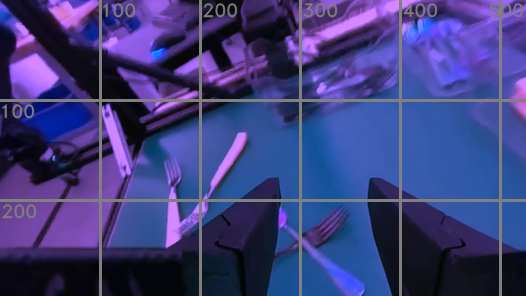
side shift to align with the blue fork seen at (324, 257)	2.2 cm right
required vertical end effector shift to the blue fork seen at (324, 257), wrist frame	17.6 cm down
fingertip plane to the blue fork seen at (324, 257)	16.0 cm
